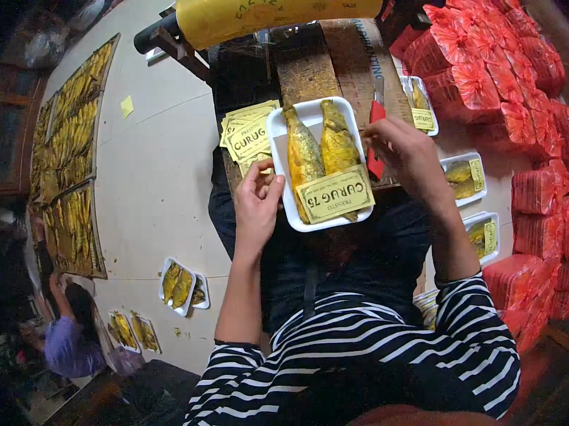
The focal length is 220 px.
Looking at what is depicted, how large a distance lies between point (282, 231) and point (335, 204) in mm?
179

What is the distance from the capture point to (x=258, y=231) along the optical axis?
0.286 metres

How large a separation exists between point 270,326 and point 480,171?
77.0 cm

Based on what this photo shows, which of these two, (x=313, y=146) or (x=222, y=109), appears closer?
(x=313, y=146)

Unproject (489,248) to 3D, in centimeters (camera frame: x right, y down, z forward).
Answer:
(62.1, 10.6, 43.9)

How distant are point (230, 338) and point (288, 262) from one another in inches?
7.95

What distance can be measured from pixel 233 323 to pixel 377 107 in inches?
16.59

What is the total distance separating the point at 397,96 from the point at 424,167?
0.707ft

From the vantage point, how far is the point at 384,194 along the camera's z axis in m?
0.427

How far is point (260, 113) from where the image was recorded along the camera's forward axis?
35.6 centimetres

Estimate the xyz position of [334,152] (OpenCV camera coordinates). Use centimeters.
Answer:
(7.0, -8.6, 29.7)

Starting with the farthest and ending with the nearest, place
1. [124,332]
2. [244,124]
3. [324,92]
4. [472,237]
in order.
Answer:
[124,332] > [472,237] > [244,124] > [324,92]

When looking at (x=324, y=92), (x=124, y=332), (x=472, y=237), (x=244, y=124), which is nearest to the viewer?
(x=324, y=92)

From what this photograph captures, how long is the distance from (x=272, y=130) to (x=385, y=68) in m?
0.253

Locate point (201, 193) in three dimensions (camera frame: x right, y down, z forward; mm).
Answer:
(-249, -60, 624)

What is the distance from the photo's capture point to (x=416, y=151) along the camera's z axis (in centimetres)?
19.5

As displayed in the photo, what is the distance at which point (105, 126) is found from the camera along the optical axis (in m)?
0.670

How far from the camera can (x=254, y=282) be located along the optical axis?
0.314m

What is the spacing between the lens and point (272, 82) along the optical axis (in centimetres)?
34.4

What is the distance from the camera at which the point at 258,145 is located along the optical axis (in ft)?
1.195

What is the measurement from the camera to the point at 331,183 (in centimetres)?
29.7

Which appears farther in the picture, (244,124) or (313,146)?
(244,124)

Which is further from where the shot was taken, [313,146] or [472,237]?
[472,237]
